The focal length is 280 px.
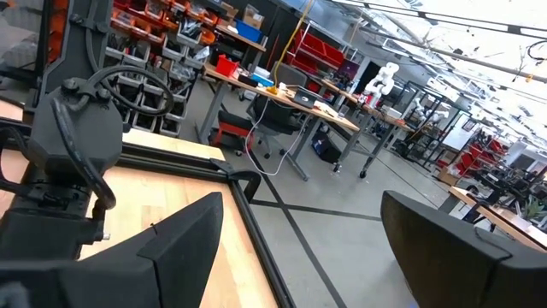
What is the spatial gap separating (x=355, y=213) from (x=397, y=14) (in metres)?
3.813

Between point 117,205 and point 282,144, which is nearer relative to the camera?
point 117,205

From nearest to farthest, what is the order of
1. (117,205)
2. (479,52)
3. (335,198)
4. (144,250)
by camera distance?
(144,250)
(117,205)
(335,198)
(479,52)

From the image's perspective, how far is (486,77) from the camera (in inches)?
174.36

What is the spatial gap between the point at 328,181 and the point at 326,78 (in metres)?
1.974

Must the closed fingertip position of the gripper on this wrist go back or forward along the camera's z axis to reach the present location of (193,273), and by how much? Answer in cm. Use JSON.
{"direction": "back", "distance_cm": 3.1}

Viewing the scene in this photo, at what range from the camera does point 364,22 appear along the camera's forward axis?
5.017m

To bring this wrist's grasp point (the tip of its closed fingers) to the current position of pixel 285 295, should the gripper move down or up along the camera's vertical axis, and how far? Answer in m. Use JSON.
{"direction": "down", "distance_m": 0.211}

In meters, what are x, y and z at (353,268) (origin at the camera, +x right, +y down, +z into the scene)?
(0.586, 0.834, 2.039)

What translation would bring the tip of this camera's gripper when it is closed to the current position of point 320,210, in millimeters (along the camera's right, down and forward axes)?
(426, 490, 2478)

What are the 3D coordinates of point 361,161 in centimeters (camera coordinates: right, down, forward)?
(146.7, 9.6, 466.8)

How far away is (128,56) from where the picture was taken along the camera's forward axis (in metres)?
1.765

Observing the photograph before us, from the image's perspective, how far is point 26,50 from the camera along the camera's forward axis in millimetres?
1982

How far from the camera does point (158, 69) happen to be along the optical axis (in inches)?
77.20

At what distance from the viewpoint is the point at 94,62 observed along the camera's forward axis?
29.4 cm

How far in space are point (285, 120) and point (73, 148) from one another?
9.257ft

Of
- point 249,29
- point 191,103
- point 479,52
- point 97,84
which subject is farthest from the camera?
point 479,52

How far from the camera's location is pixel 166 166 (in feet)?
2.000

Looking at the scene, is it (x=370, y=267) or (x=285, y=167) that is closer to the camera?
(x=370, y=267)

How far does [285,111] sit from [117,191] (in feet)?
8.220

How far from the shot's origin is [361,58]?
197.79 inches

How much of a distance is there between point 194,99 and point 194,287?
3625mm

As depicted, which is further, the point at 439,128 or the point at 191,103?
the point at 439,128

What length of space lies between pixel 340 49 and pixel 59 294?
5.437 m

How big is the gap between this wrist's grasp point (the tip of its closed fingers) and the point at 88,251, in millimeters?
400

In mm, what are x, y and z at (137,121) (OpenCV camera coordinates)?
(-996, -251, 1998)

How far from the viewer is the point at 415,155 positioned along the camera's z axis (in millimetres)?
4970
